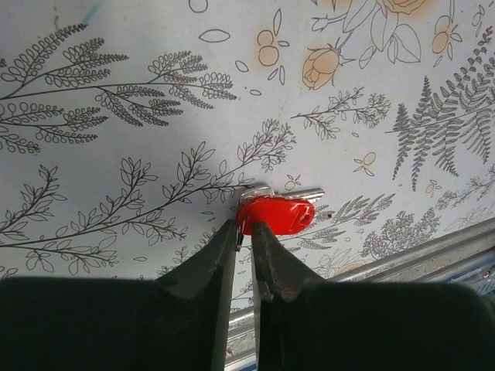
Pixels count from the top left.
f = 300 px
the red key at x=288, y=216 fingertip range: 1.0 inches
